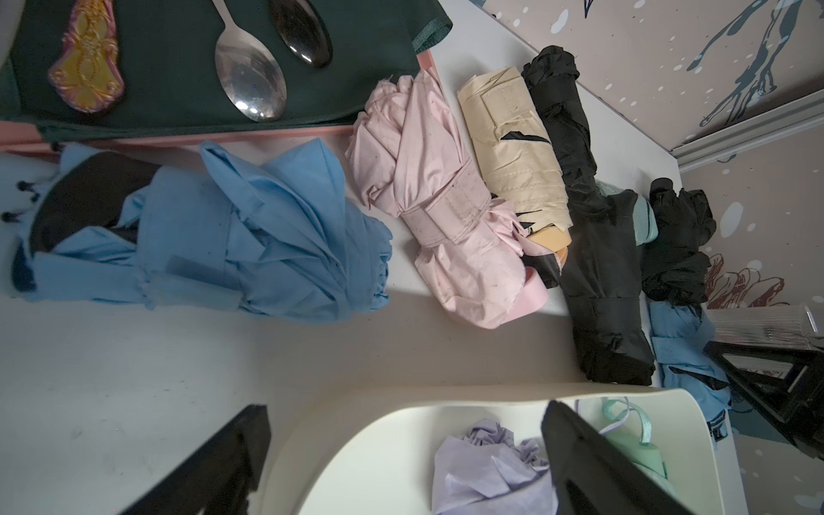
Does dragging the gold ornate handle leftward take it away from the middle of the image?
yes
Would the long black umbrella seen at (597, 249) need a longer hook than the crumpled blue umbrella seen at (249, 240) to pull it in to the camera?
yes
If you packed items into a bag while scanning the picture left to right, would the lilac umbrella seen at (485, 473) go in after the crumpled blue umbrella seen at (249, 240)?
yes
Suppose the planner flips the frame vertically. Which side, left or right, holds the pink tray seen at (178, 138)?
left
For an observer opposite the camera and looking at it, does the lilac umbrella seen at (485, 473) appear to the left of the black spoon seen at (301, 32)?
yes
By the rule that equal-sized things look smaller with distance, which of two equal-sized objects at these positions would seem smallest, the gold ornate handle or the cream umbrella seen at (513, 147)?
the cream umbrella
